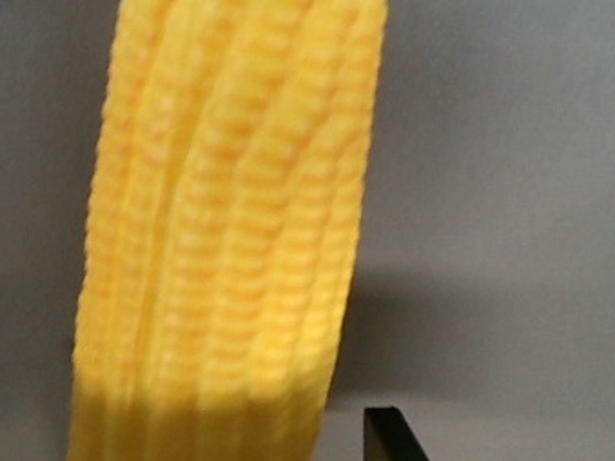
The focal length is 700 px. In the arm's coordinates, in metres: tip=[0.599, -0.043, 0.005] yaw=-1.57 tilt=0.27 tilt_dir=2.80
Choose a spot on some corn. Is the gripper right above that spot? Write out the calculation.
Corn: at (234, 178)
Spot straight below the gripper: (159, 418)
Gap right in the image ≈ 0.018 m
Gap up in the image ≈ 0.074 m
Image right, in the arm's axes = (cos(yaw), sin(yaw)) = (cos(-1.57), sin(-1.57)) = (0.001, -1.000)
Image up, in the arm's axes = (-sin(yaw), cos(yaw)) = (1.000, 0.001)
Move = gap right × image right + gap up × image up = 0.018 × (0.001, -1.000) + 0.074 × (1.000, 0.001) = (0.074, -0.018) m
Target = tip + move = (0.599, -0.043) + (0.074, -0.018) = (0.673, -0.061) m
Length of the move = √(0.074² + (-0.018)²) = 0.076 m
Lined up (within 0.02 m)? 0.076 ≥ 0.02, so no
